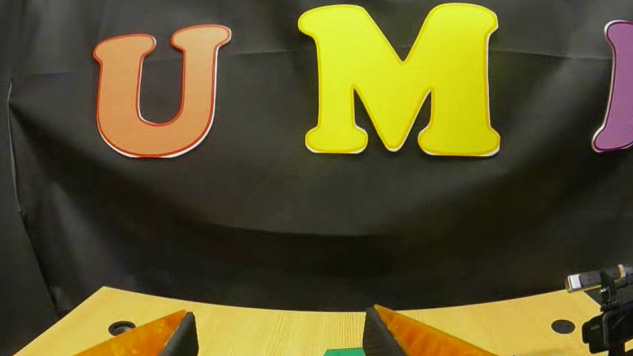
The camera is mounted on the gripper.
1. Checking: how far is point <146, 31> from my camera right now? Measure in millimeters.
518mm
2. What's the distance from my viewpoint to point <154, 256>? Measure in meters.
0.593m
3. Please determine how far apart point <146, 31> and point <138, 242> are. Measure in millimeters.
503mm
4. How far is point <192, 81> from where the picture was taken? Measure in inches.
20.8in
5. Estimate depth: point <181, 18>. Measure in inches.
20.3in
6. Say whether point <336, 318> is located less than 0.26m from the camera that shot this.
no
